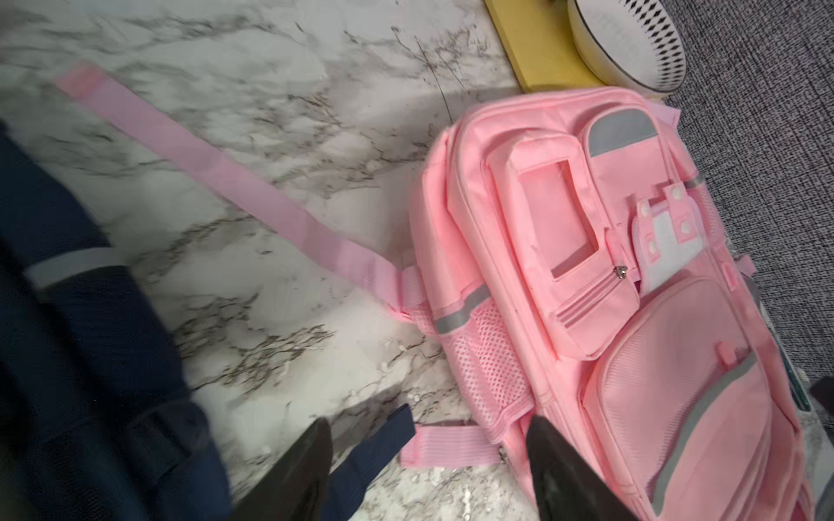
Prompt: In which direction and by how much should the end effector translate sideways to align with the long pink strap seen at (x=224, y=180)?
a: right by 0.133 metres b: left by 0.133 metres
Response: b

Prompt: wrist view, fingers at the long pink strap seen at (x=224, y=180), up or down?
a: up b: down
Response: a

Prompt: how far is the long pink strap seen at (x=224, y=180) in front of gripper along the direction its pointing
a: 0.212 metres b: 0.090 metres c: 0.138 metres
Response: c

